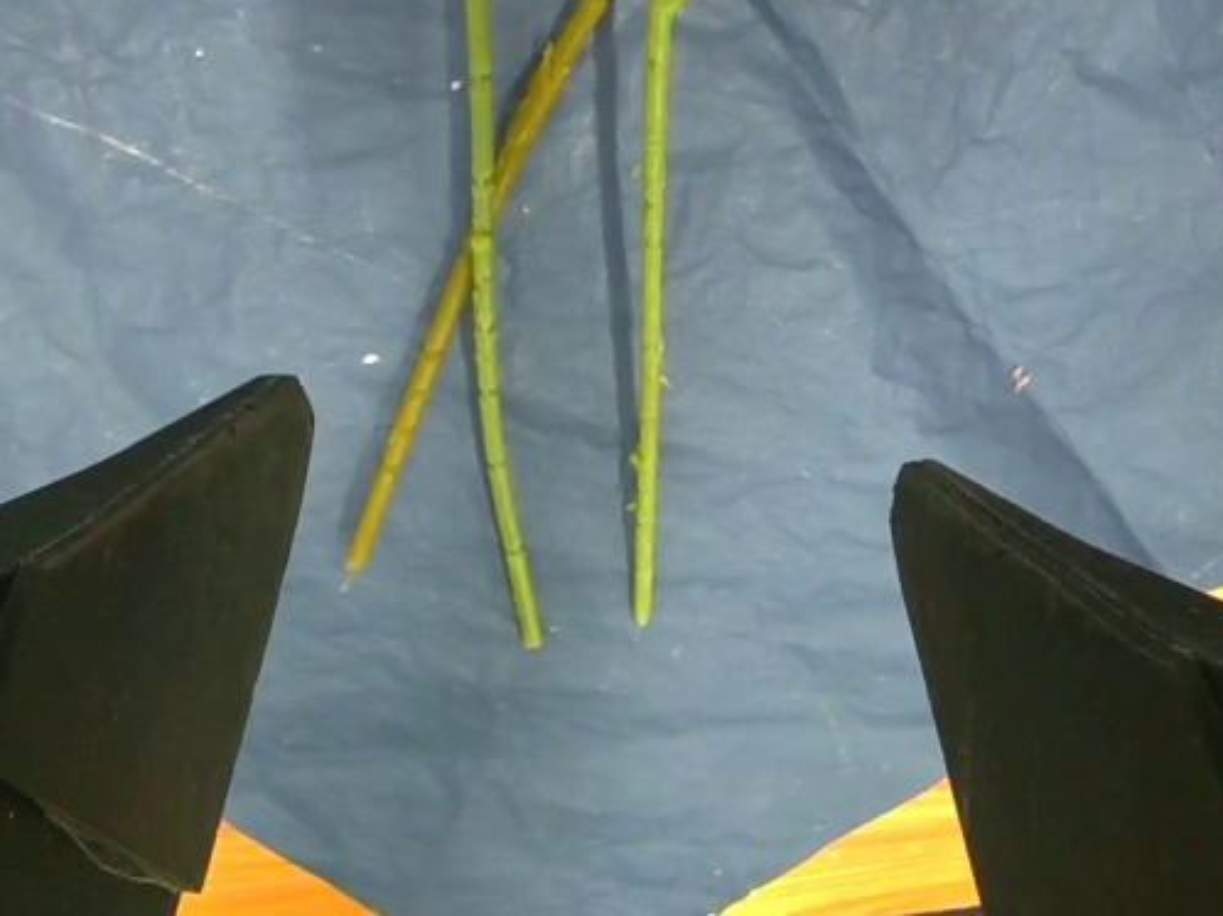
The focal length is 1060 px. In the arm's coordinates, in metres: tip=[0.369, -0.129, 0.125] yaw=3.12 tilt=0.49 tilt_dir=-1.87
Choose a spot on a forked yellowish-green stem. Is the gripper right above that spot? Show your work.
Forked yellowish-green stem: pixel (487, 165)
Going straight down, the gripper lands at: (524, 232)
Gap right in the picture ≈ -0.008 m
Gap up in the picture ≈ 0.019 m
Picture right, in the arm's axes = (cos(yaw), sin(yaw)) = (cos(3.12), sin(3.12)) = (-1.000, 0.022)
Picture up, in the arm's axes = (-sin(yaw), cos(yaw)) = (-0.022, -1.000)
Move = gap right · picture right + gap up · picture up = -0.008 · (-1.000, 0.022) + 0.019 · (-0.022, -1.000) = (0.008, -0.019) m
Goal = tip + move = (0.369, -0.129) + (0.008, -0.019) = (0.377, -0.148) m
Length of the move = √(0.008² + (-0.019)²) = 0.021 m
Lined up (within 0.02 m)? 0.021 ≥ 0.02, so no
